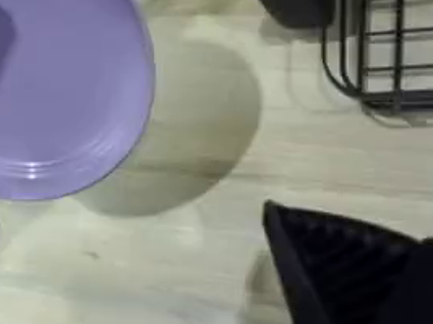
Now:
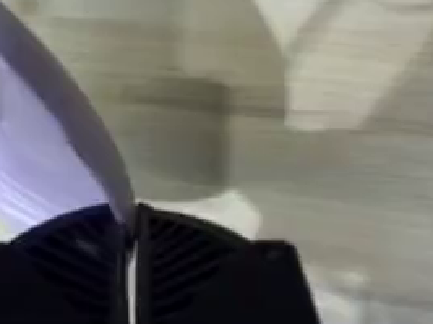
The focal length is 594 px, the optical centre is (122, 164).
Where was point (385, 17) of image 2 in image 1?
[310, 118]
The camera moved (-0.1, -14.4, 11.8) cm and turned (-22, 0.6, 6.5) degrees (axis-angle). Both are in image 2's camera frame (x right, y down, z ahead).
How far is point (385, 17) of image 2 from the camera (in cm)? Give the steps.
In image 1: (310, 118)
Lens distortion: small
Corrected for the turn = (310, 118) rotated by (22, -0.6, -6.5) degrees = (304, -155)
Disparity in y = -155 - 17 = -172 px
Pixels from centre = -155 - 164 = -319 px
Depth = (focal length × move down - pixels from centre × move ahead) / disparity = (594 × (-14.4) - (-319) × 11.8) / (-172) = (-8553.6 - (-3764.2)) / (-172) = -4789.4 / (-172) = 27.8 cm
